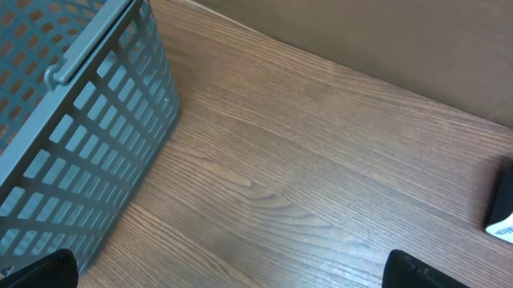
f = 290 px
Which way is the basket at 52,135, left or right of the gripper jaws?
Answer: left
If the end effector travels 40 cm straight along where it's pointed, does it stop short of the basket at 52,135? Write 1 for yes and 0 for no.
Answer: 0
